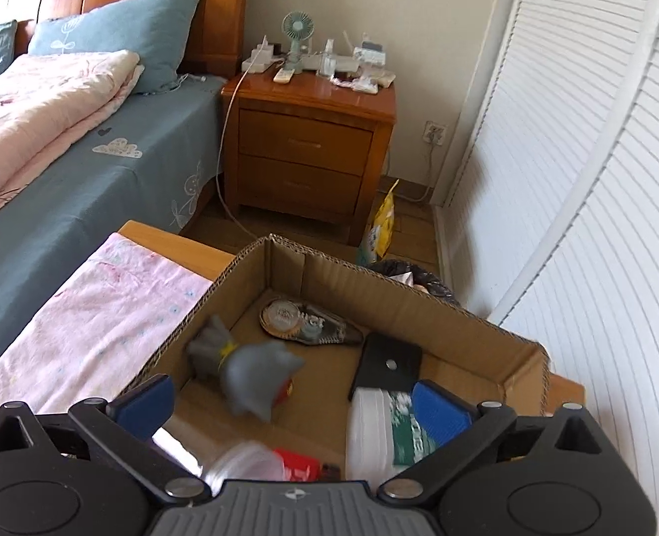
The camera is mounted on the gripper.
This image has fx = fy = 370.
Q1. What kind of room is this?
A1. A bedroom

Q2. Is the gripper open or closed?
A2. The gripper is open.

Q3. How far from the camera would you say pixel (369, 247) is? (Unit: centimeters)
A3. 102.5cm

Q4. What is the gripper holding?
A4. Nothing

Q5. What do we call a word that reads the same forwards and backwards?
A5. It is called a palindrome.

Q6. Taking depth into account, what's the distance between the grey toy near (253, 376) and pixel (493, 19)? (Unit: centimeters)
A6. 130.5cm

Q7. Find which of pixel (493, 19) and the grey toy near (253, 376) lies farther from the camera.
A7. pixel (493, 19)

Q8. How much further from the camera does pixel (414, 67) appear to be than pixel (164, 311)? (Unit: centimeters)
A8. 83.2cm

